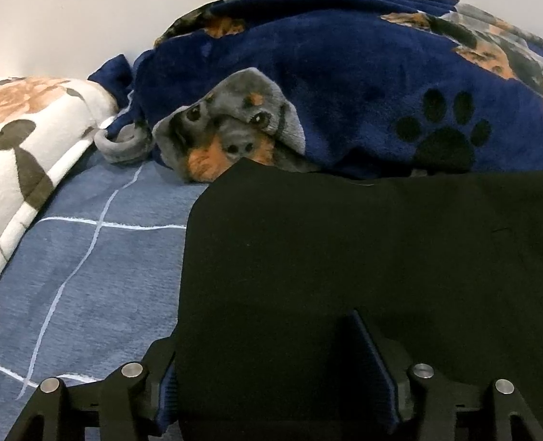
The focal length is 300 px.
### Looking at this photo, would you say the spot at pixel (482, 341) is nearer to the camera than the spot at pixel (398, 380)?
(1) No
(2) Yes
1

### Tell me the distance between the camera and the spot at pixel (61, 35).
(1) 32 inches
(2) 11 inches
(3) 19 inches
2

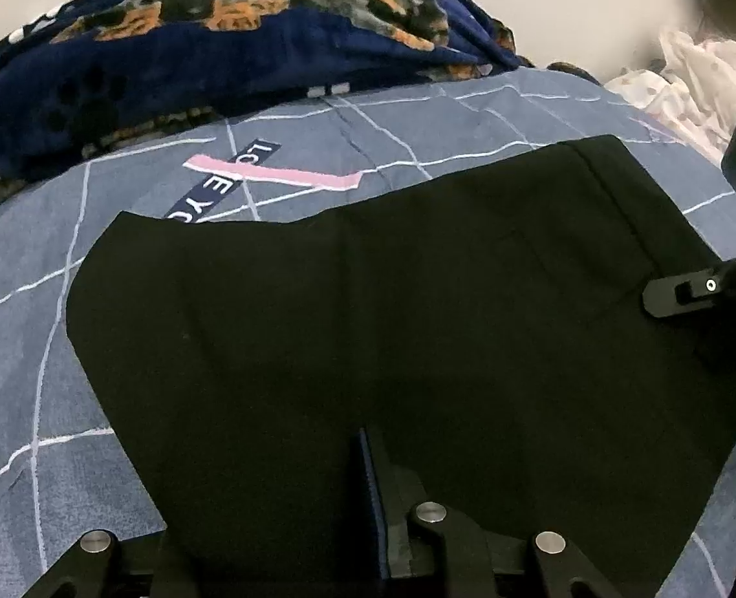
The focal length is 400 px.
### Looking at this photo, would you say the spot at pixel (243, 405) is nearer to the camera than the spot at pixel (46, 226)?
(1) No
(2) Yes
2

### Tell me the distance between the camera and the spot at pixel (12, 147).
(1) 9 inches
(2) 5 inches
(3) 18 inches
1

